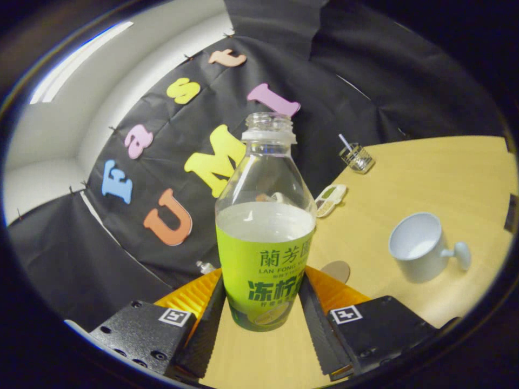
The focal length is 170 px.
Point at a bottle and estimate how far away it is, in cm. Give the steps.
Position in the image: (264, 204)
Edges: (215, 221), (315, 221)
Size in the image = 315 - 215 = 100 px
Actual size ≈ 5.4 cm
Distance from the camera = focal length × actual size / size in the image = 170 × 5.4 / 100 = 9.2 cm
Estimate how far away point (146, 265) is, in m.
0.802
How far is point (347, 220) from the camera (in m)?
0.433
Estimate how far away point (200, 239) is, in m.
0.865
